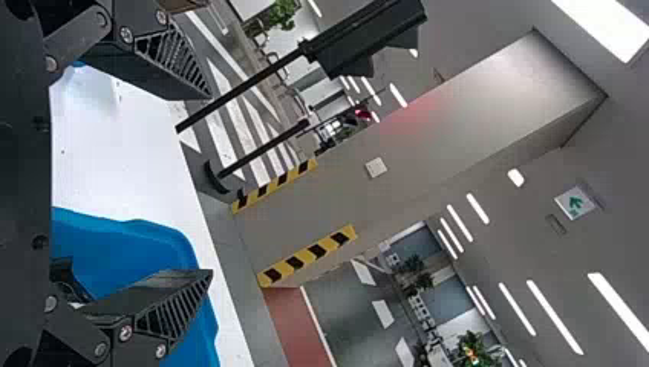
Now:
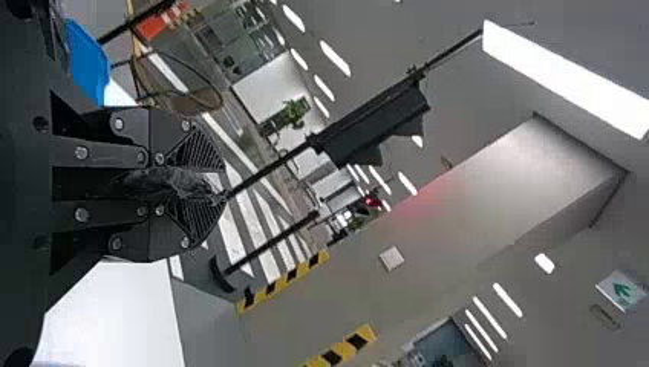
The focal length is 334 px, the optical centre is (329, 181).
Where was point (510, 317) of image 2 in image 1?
[477, 223]
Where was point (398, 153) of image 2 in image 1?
[391, 64]
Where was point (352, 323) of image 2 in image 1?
[338, 222]
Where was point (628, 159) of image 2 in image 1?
[610, 83]
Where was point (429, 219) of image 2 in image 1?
[414, 132]
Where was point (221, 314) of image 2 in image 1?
[216, 212]
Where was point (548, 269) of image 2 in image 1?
[518, 183]
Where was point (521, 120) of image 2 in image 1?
[519, 34]
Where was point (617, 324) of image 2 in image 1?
[565, 230]
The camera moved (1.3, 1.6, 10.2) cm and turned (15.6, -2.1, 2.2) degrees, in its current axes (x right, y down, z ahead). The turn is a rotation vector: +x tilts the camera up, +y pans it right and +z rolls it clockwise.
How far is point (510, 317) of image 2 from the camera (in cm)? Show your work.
Match in image 1: (477, 223)
Lens distortion: small
With the camera's turn undone = (477, 223) rotated by (-15.6, 2.1, -2.2) degrees = (507, 316)
Parallax in x = 507 - 510 = -3 px, too small to triangulate
Depth ≈ 601.2 cm
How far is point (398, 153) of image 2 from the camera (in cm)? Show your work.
Match in image 1: (391, 64)
Lens distortion: small
With the camera's turn undone = (391, 64) rotated by (-15.6, 2.1, -2.2) degrees = (397, 157)
Parallax in y = 157 - 153 = 4 px, too small to triangulate
Depth ≈ 672.8 cm
